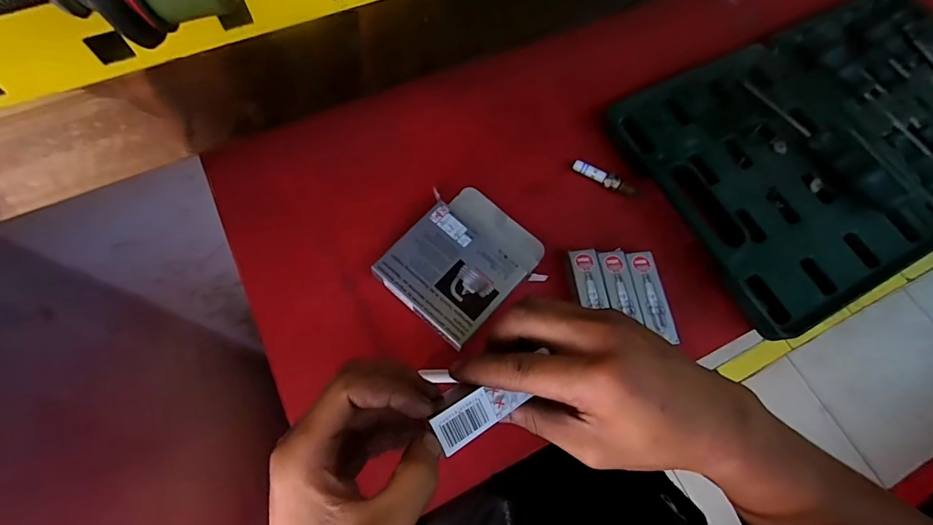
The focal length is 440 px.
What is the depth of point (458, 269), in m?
0.376
